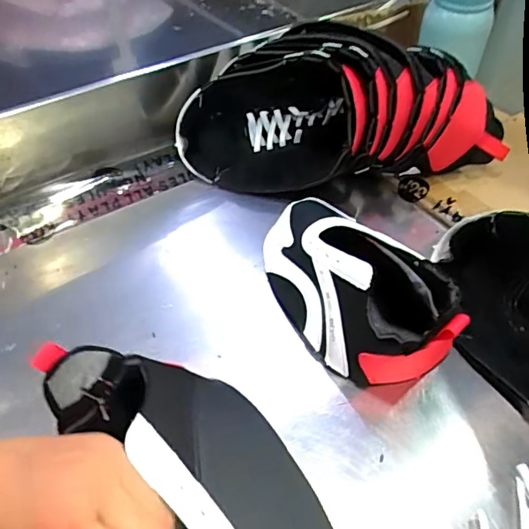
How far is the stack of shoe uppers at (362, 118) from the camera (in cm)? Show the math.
Endpoints: (176, 146), (492, 105)
Physical size ≈ 34.5 cm
Apparent size = √((492 - 176)² + (146 - 105)²) = 319 px
Focal length ≈ 500 px
Depth = focal length · physical size / apparent size = 500 · 34.5 / 319 = 54.1 cm
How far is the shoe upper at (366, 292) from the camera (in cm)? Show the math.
Endpoints: (266, 236), (446, 357)
Physical size ≈ 18.1 cm
Apparent size = √((446 - 266)² + (357 - 236)²) = 217 px
Depth = focal length · physical size / apparent size = 500 · 18.1 / 217 = 41.7 cm
